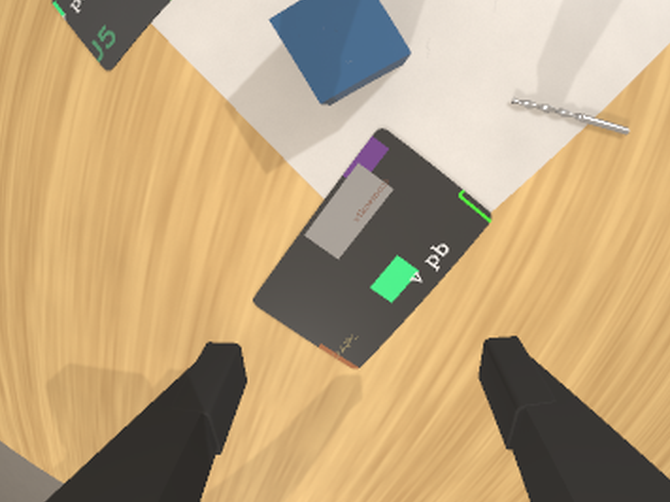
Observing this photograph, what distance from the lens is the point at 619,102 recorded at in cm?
12.3

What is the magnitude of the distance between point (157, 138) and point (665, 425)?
1.015 feet

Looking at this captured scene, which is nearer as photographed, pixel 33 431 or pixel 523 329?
pixel 523 329

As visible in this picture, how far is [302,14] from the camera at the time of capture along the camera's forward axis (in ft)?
0.326

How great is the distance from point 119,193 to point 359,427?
5.93 inches

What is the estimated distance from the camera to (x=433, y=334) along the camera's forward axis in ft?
0.532

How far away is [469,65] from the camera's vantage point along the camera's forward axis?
126 mm

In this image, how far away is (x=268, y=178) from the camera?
14.6 cm

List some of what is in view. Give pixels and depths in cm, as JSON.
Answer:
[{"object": "cube", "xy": [340, 38], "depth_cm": 10.1}, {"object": "card", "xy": [372, 251], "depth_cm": 15.1}]

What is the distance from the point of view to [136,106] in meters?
0.140

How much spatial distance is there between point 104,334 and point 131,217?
0.067 m

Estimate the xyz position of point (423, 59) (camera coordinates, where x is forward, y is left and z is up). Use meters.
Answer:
(0.127, -0.030, 0.066)

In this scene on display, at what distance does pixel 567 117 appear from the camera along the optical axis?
12.8 centimetres

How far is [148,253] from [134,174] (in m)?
0.034

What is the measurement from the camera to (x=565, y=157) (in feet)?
0.437

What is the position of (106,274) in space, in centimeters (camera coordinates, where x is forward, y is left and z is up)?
(16.7, 10.5, -1.2)
